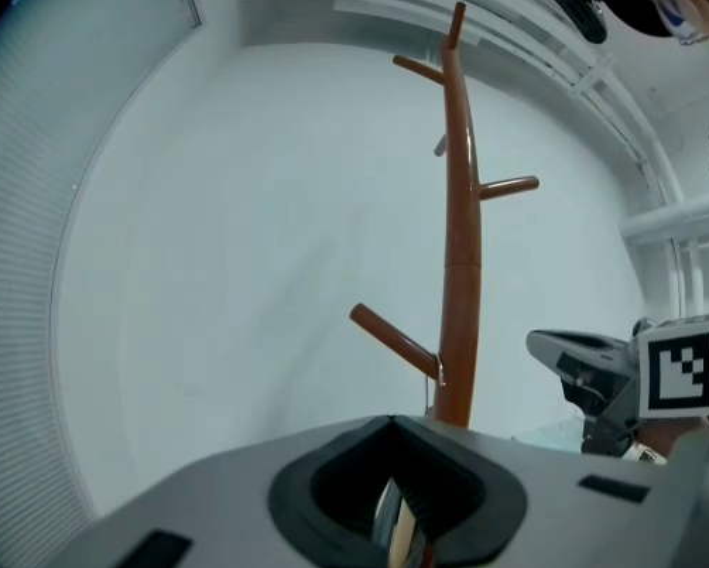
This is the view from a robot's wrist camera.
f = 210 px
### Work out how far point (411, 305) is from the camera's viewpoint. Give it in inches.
24.0

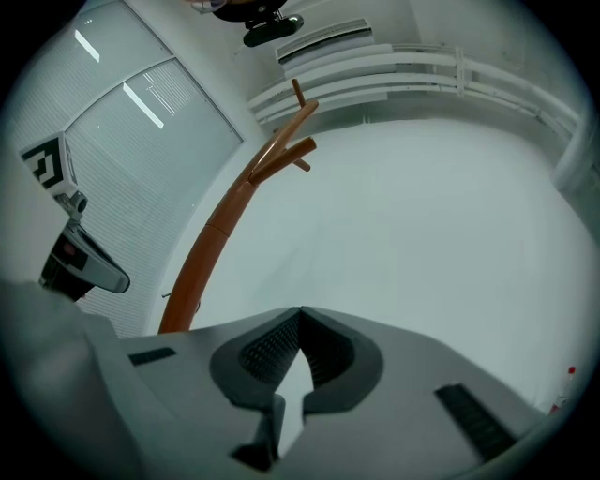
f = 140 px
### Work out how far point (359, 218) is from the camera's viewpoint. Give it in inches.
22.5

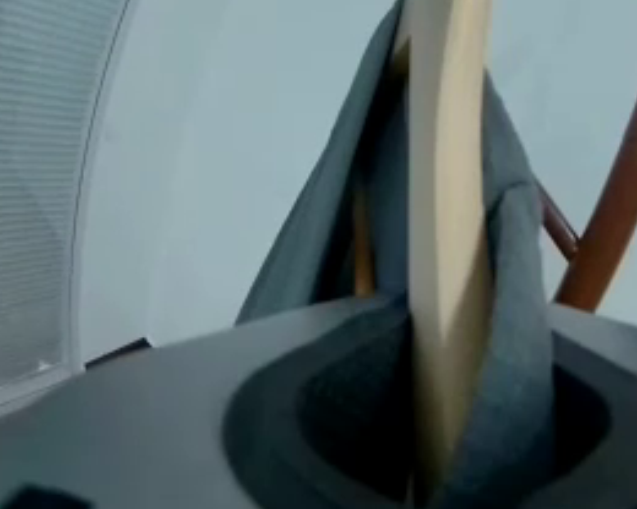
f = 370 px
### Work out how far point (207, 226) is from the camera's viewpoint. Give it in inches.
38.5

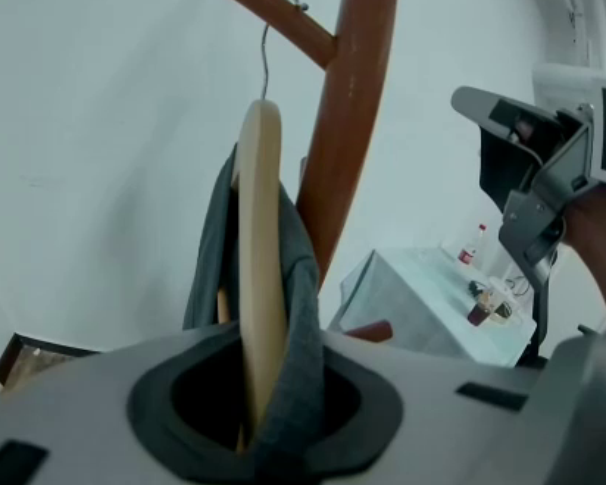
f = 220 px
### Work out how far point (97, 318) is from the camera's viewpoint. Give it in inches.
21.8

